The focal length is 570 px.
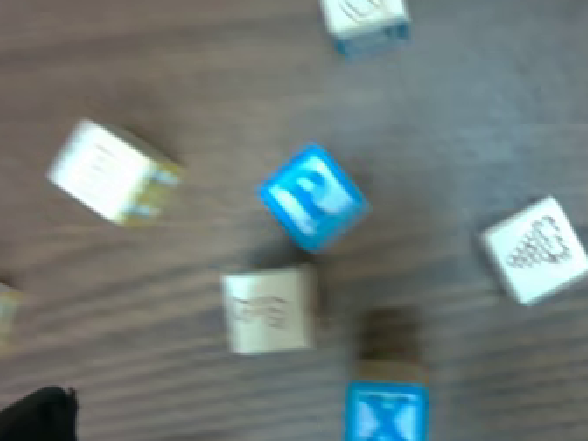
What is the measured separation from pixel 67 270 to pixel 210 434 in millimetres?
96

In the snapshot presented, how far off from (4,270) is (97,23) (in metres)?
0.118

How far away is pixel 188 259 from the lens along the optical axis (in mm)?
254

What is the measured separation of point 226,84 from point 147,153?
4.6 cm

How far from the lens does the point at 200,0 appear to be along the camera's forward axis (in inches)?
9.89

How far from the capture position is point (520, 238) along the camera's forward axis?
19.8cm

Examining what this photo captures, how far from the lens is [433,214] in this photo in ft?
0.762

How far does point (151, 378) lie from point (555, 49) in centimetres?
22.2

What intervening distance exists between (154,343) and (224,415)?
4.4cm

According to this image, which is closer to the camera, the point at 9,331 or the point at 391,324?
the point at 391,324

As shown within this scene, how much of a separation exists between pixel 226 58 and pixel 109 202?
7.8cm

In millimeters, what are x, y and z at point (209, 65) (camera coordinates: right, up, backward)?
(-36, 67, -251)

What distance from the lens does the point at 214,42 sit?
0.250m

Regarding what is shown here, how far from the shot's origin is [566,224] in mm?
194

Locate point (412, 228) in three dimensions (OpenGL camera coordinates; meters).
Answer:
(0.050, -0.003, -0.234)

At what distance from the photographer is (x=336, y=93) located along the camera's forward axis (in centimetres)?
24.0

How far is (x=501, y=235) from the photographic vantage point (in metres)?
0.199

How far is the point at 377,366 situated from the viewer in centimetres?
23.8

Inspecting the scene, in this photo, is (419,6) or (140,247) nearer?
(419,6)

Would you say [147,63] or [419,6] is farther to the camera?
[147,63]

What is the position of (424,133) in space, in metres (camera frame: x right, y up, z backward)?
(0.055, 0.036, -0.232)
